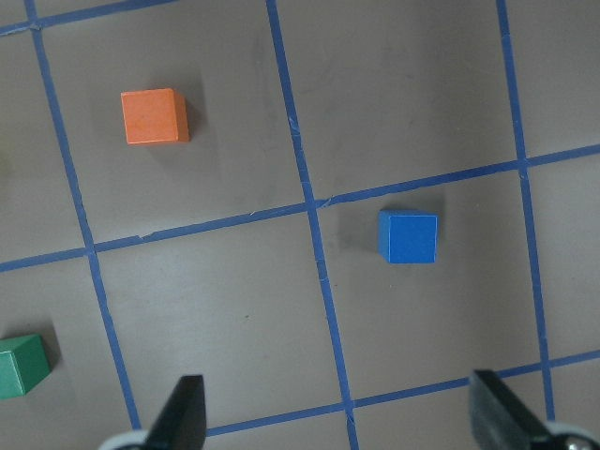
the spot at column 383, row 63 camera range	18.1 inches.
the spot at column 529, row 330 camera distance	19.9 inches.
the spot at column 365, row 120 depth estimate	18.4 inches.
